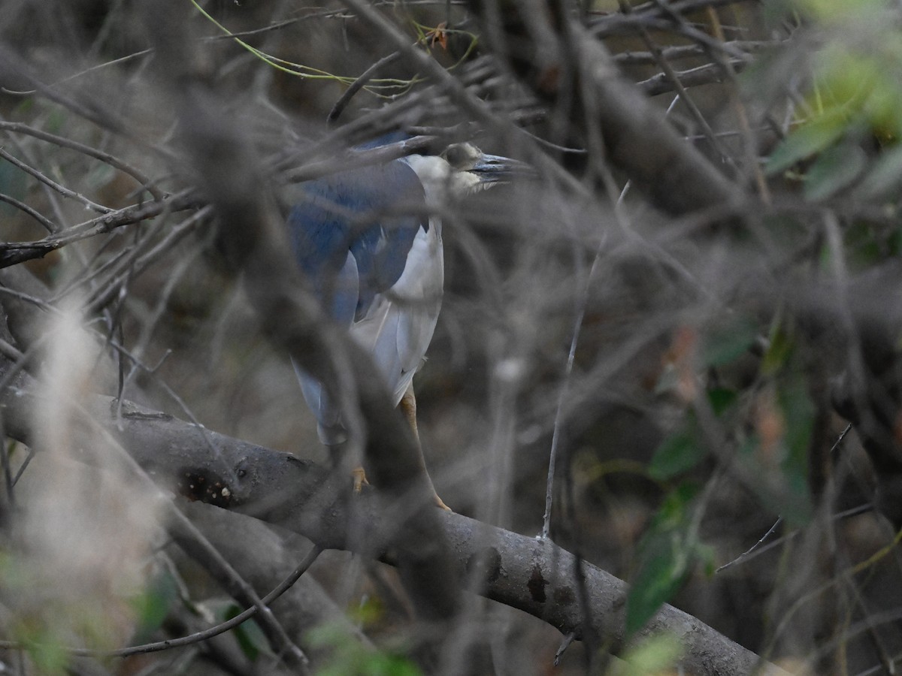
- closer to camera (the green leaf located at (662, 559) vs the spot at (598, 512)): green leaf located at (662, 559)
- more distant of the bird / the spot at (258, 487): bird
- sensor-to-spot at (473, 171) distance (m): 1.61
